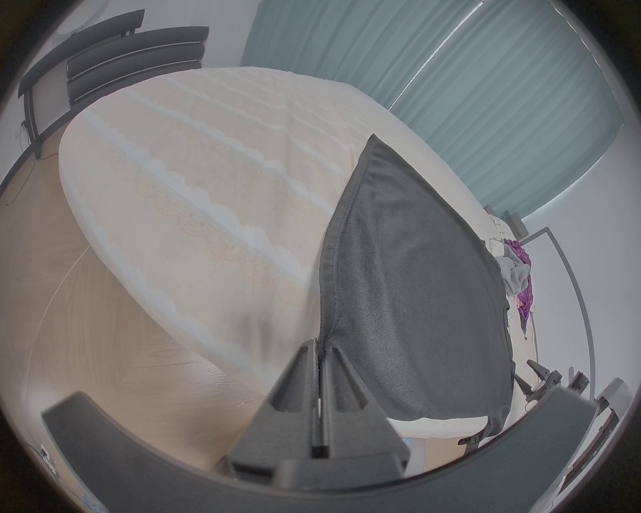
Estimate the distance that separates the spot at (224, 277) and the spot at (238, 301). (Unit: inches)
0.7 in
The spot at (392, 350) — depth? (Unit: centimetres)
12.8 cm
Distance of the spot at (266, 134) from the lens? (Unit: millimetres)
182 mm
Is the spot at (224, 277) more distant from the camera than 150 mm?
no
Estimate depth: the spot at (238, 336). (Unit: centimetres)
9.6 cm
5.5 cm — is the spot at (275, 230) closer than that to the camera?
no
